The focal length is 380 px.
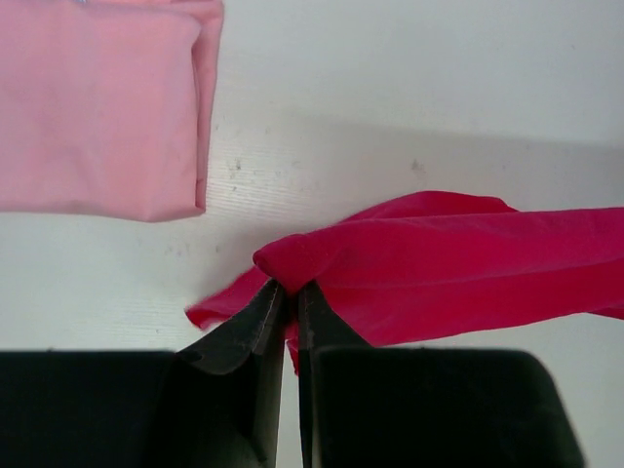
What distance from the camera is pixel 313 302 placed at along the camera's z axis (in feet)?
0.352

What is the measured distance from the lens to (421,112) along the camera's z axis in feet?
1.361

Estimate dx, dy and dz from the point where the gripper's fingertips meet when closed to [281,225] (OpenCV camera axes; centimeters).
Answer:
(-2.3, -3.2, 24.8)

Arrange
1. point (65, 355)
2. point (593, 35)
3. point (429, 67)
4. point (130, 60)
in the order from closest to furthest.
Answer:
point (65, 355), point (130, 60), point (429, 67), point (593, 35)

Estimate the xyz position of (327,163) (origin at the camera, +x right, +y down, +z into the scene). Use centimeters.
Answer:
(2.0, -8.1, 40.1)

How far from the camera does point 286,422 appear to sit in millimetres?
412

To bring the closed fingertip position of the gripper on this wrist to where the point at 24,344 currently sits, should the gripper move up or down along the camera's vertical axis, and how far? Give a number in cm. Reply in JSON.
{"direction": "down", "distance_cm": 8.4}

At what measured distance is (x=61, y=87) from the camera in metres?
0.335

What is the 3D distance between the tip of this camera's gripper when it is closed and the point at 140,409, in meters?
0.112

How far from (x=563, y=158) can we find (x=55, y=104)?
54.2 centimetres

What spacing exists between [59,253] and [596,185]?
60.3 centimetres

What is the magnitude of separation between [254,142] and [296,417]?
0.973 ft

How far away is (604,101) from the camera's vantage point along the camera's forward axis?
454mm

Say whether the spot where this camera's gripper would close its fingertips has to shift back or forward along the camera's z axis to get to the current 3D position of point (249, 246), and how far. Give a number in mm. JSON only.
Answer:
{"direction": "forward", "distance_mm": 244}

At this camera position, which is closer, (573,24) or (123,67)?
(123,67)

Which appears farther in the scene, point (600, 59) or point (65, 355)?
point (600, 59)

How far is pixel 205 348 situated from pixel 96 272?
34.6 centimetres

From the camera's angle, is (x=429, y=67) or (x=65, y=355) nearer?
(x=65, y=355)

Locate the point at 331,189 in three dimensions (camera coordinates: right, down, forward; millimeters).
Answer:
(24, -53, 403)

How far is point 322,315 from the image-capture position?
0.103m

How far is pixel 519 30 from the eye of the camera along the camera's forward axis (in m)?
0.429

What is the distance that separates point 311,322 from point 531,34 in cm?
49.7

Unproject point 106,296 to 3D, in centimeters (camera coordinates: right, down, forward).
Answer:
(-19.9, 5.6, 37.3)

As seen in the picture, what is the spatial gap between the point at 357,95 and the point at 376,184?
3.81 inches

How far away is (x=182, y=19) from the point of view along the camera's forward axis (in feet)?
1.103

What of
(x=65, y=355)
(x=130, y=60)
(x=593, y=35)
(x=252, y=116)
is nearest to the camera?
(x=65, y=355)

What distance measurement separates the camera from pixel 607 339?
47.7 cm
